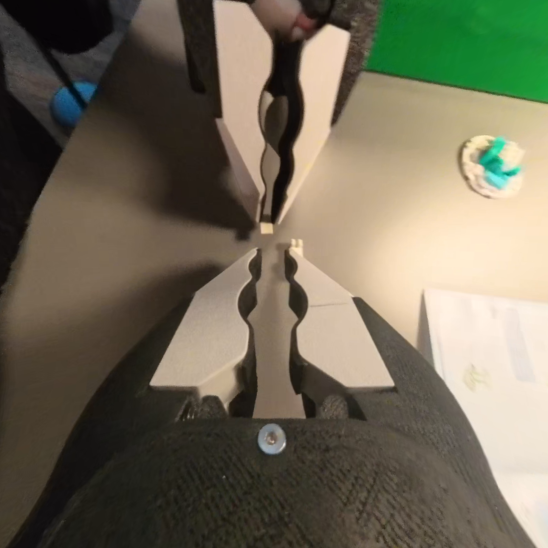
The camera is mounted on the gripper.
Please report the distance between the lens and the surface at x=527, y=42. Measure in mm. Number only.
193
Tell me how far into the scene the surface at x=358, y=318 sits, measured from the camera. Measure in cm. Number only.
8.6
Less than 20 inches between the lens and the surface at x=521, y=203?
Yes.
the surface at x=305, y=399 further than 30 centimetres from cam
No.
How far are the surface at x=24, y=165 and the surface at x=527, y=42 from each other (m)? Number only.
0.377
